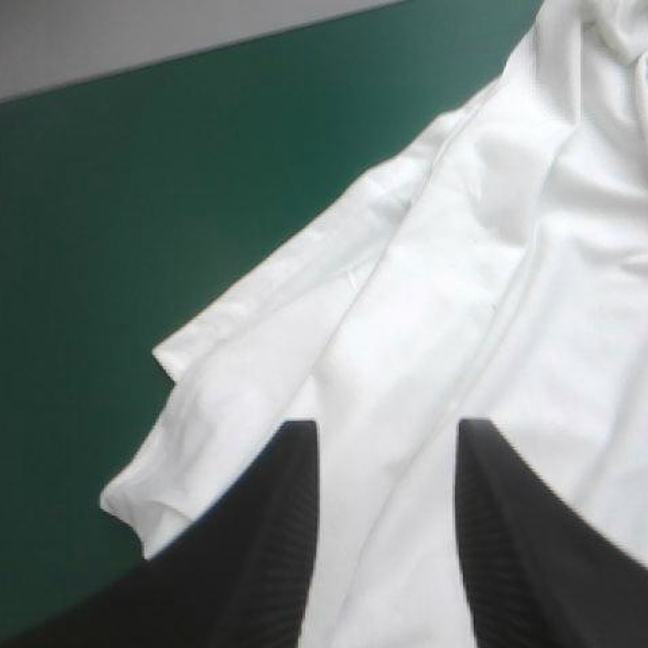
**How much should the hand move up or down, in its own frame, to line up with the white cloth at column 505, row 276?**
47 mm down.

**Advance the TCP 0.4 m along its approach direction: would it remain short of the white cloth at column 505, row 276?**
Nope.

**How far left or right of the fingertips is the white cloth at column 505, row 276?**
65 mm to the right.

